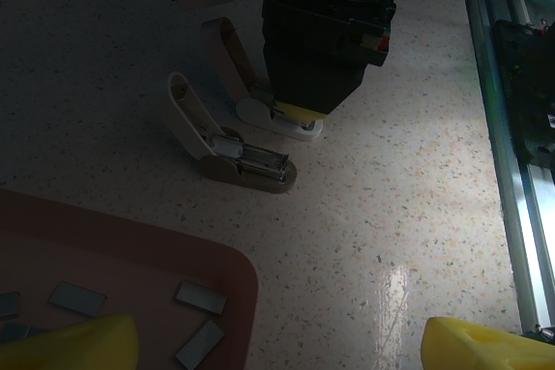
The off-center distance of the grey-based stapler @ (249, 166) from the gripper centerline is 2.0 cm to the left.
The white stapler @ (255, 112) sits 21.3 cm from the gripper's fingertips.
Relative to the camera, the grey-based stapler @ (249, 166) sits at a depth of 25.0 cm.
